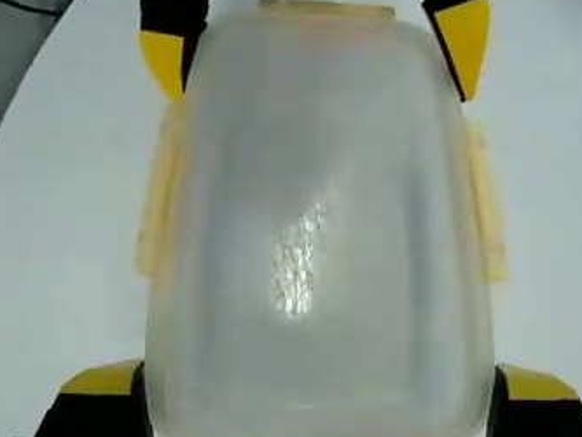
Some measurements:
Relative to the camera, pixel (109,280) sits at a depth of 0.18 meters.
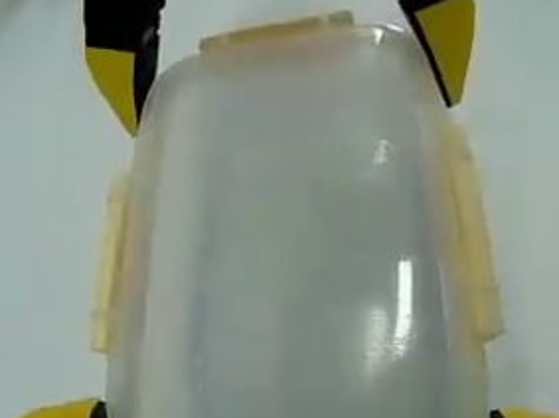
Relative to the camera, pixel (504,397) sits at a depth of 0.14 meters.
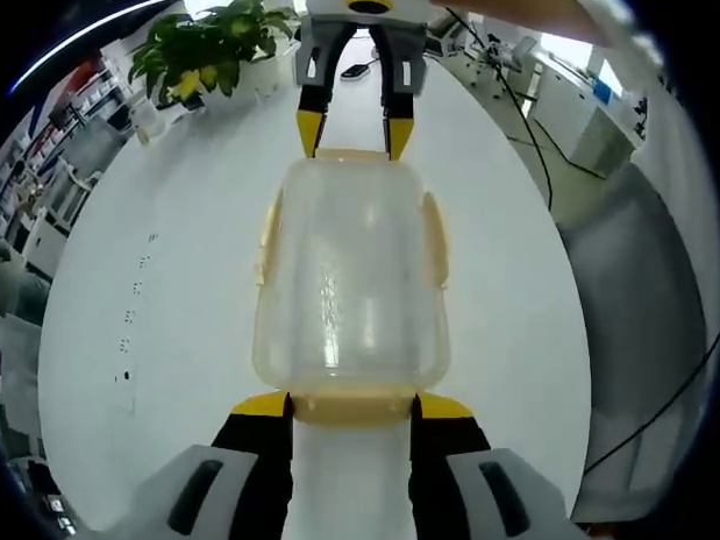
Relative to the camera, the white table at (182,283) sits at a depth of 0.24 meters.
